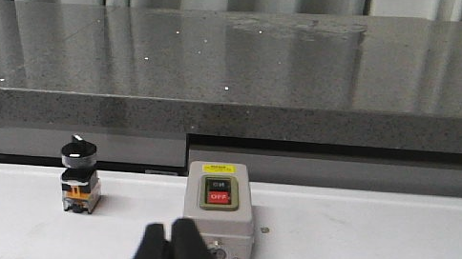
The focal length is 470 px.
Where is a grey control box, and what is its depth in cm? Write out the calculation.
Location: (219, 199)
Edges: (183, 214), (251, 214)
Span in the image = 251 − 183 = 68 px
Actual span ≈ 5.5 cm
Depth = focal length × actual span / span in the image = 470 × 5.5 / 68 = 38.0 cm
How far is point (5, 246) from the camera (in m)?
0.42
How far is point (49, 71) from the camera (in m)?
0.58
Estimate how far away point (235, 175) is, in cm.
43.4
